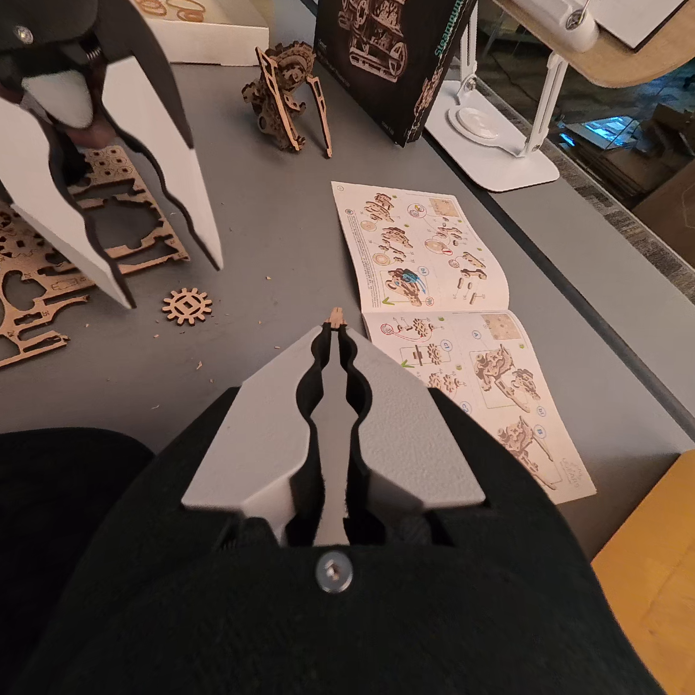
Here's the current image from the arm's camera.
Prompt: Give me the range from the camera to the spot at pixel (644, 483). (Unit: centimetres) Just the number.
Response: 24

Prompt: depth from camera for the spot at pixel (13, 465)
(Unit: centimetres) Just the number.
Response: 13

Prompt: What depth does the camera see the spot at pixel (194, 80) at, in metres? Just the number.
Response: 0.33

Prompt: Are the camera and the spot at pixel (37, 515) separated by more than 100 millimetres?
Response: yes

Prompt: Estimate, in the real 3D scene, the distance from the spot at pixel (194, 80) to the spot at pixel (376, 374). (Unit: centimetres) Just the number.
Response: 40

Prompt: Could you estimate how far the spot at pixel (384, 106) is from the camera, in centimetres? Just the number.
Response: 36

